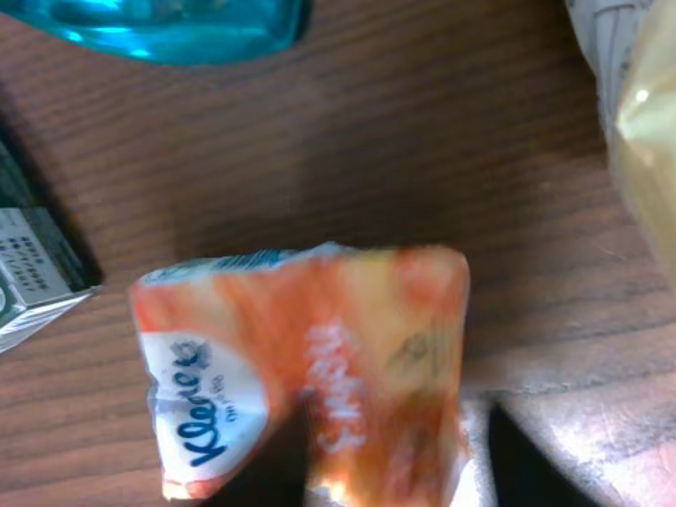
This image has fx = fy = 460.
How far forward must the end effector still travel before its fingertips draw level with the teal bottle at (141, 40) (inches)? Answer in JSON.
Answer: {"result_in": 1.8}
The printed snack packet at (328, 324) — how much sideways and how much up or down to line up (inches)? Answer in JSON. Use signs: + is right and up.
Answer: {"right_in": -0.5, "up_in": 0.9}
Is the teal bottle at (141, 40) located on the left relative to the gripper in this image? Answer in JSON.
Answer: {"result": true}
In the gripper's own coordinates, how far up or down is the teal bottle at (141, 40) from its approach axis (inches)? Answer in JSON. Use signs: + is up.
Answer: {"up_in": 2.8}
